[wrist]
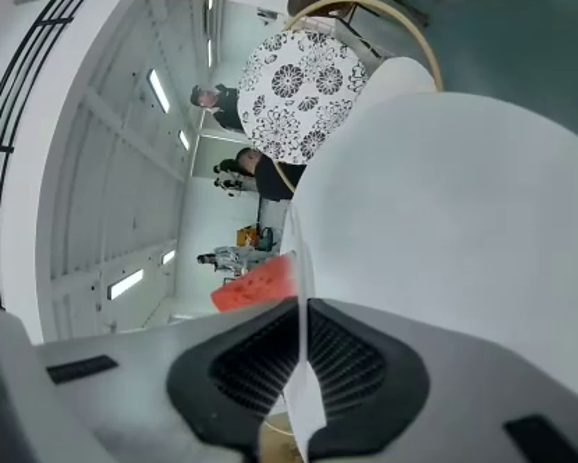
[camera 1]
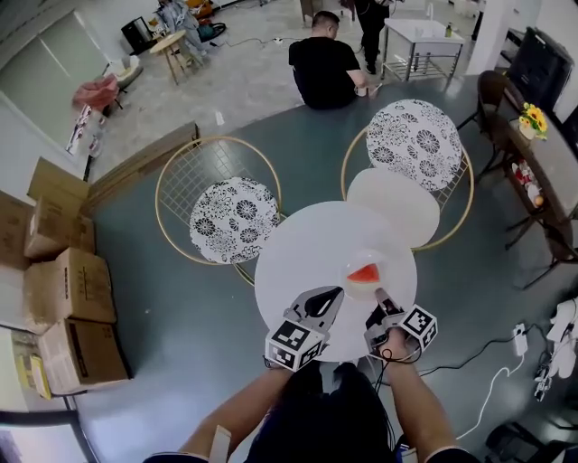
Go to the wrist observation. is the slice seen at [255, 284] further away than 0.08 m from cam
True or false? True
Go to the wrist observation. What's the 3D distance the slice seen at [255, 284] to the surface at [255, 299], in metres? 0.01 m
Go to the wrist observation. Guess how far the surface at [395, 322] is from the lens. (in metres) 0.08 m
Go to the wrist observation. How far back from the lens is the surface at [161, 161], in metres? 3.68 m
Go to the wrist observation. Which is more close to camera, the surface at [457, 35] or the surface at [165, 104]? The surface at [457, 35]
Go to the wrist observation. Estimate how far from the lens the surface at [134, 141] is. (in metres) 2.54 m
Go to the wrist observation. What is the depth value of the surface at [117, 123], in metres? 1.98 m
